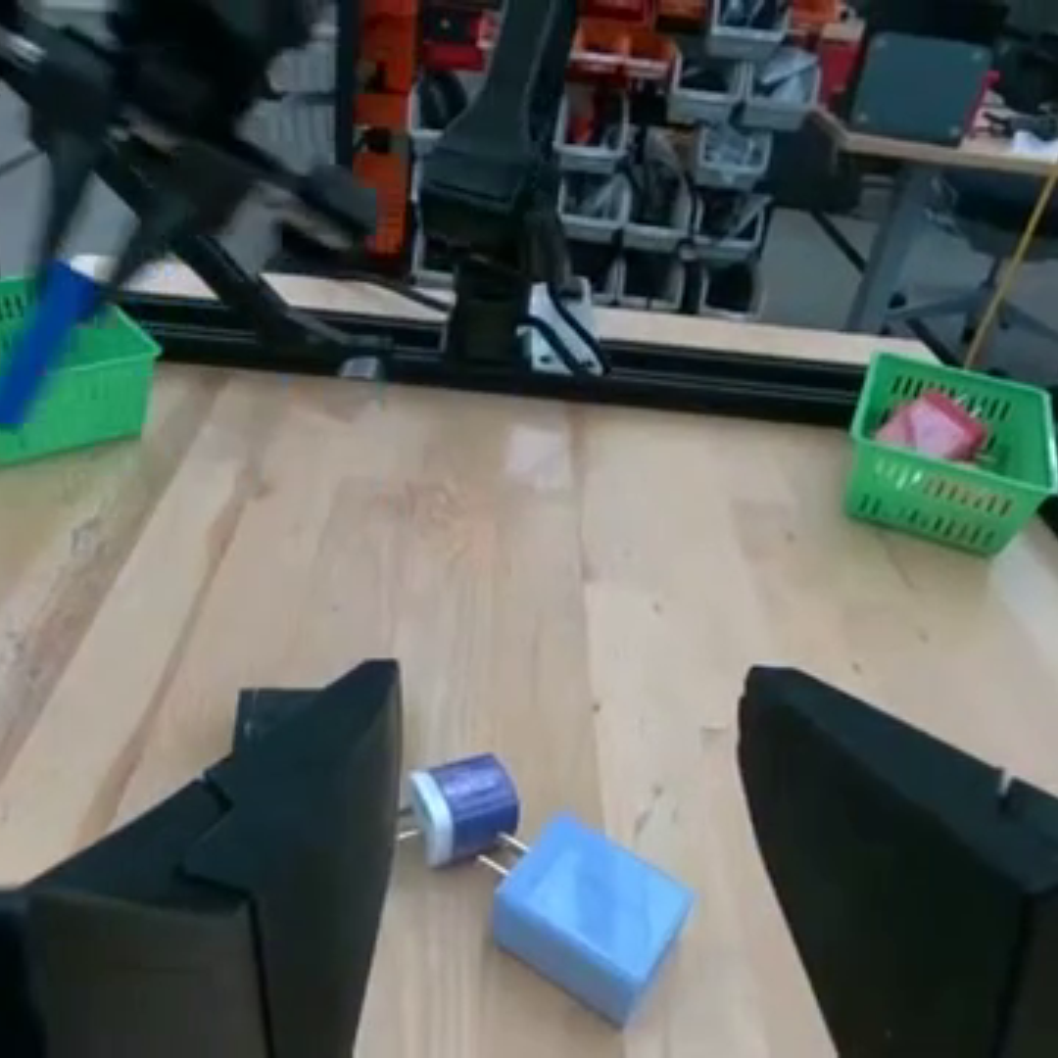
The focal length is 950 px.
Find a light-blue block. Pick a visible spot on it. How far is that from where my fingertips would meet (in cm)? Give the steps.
Where the fingertips would meet: pixel (568, 697), depth ≈ 10.9 cm
Light-blue block: pixel (592, 906), depth ≈ 31.2 cm
Ahead = object depth - fingertip depth = 31.2 - 10.9 = 20.3 cm
Right of the fingertips ≈ 2.8 cm
Down from the fingertips ≈ 10.3 cm
Distance = sqrt(ahead^2 + right^2 + down^2) = sqrt(20.3^2 + 2.8^2 + 10.3^2) = 22.9 cm
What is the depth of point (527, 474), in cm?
58.5
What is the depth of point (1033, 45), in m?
2.422
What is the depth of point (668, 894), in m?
0.317
